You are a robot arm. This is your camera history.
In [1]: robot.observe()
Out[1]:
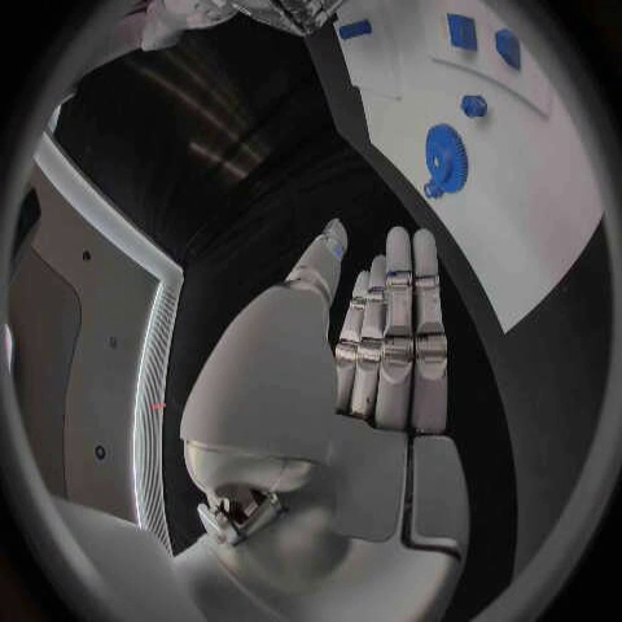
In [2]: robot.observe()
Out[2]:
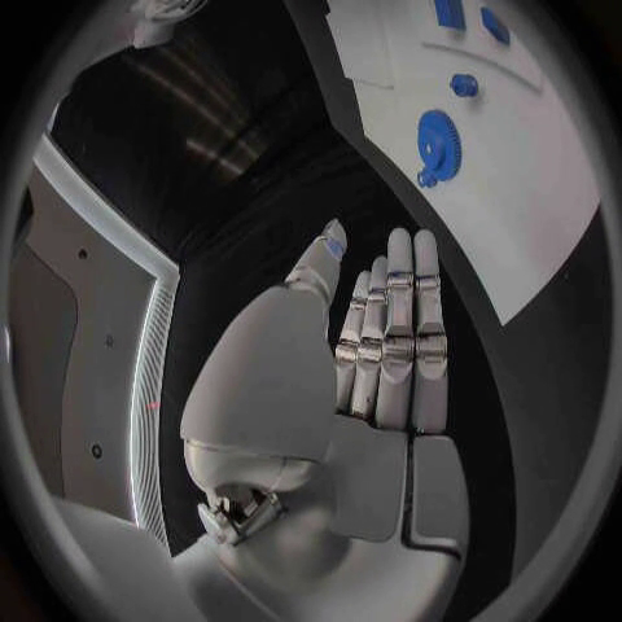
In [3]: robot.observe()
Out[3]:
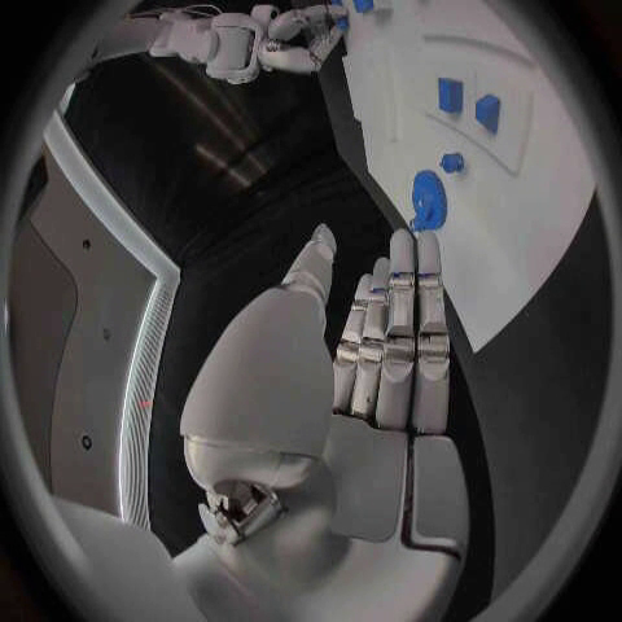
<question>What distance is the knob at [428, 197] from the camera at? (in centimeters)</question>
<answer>15.9 centimetres</answer>
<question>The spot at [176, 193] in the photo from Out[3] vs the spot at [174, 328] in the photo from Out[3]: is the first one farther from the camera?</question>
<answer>no</answer>
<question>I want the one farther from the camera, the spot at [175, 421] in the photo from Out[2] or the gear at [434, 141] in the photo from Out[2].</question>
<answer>the spot at [175, 421] in the photo from Out[2]</answer>
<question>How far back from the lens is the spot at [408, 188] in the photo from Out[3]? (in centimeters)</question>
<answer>21.8 centimetres</answer>
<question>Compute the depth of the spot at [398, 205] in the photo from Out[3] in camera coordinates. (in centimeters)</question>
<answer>27.6 centimetres</answer>
